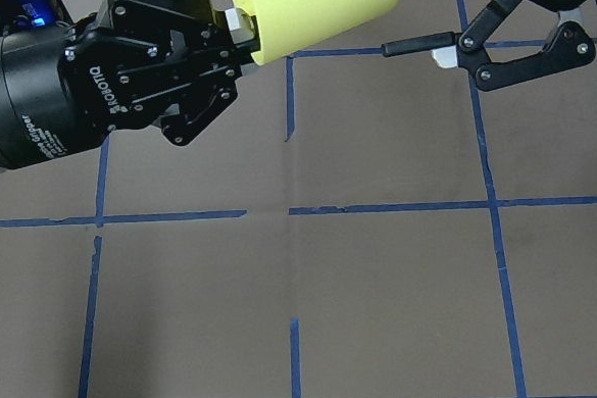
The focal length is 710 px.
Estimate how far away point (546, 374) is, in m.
0.786
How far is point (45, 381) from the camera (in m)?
0.812
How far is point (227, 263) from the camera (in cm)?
86.2
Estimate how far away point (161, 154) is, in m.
0.930
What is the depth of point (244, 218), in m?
0.882
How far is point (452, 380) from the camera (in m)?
0.791
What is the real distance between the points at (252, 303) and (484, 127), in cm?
37.6
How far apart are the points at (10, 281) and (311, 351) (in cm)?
37.6
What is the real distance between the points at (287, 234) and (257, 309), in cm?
10.1
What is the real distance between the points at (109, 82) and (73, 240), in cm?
51.6
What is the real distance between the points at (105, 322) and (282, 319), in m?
0.208
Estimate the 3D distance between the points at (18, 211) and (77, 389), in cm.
24.7
